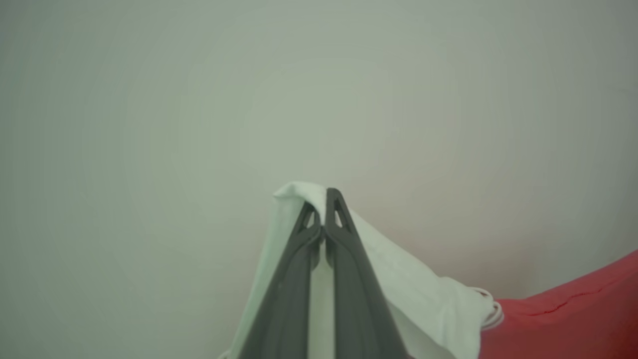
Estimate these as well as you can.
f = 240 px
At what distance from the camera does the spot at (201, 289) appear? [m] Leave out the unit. 0.251
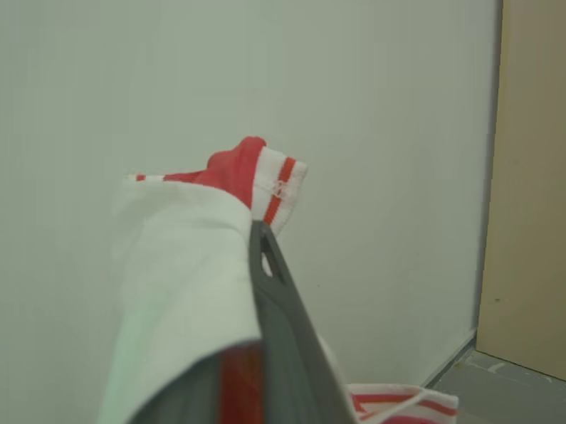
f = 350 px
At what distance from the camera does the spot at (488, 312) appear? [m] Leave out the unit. 1.118
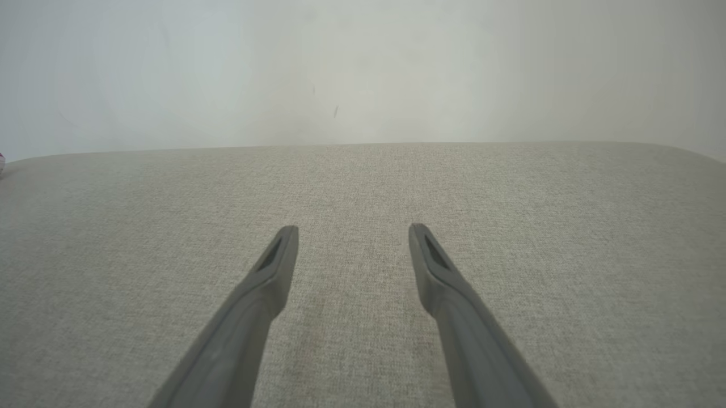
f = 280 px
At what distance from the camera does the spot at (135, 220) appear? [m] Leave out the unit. 0.211
